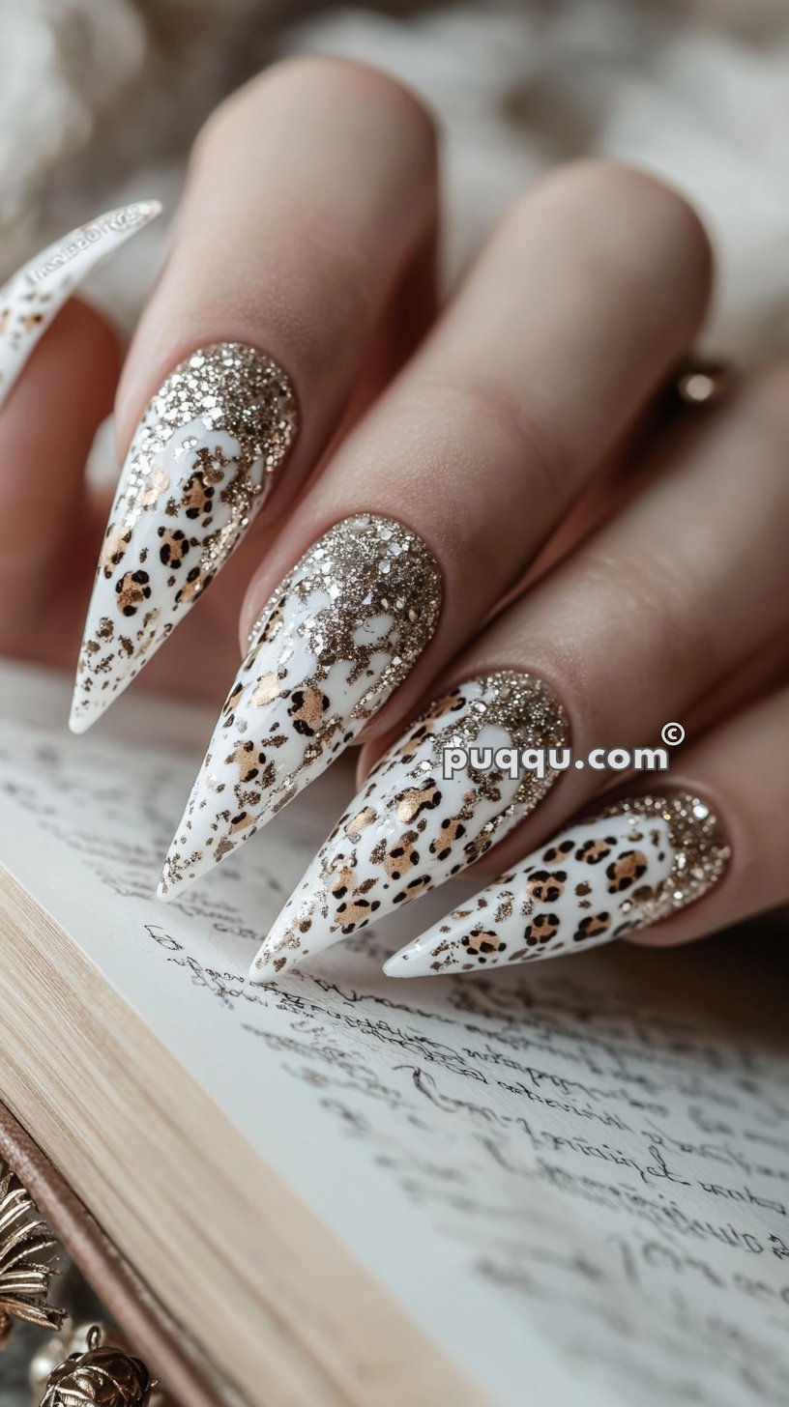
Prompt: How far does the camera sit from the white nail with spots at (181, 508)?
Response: about 11.0 centimeters

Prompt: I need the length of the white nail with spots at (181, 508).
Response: about 2.9 centimeters

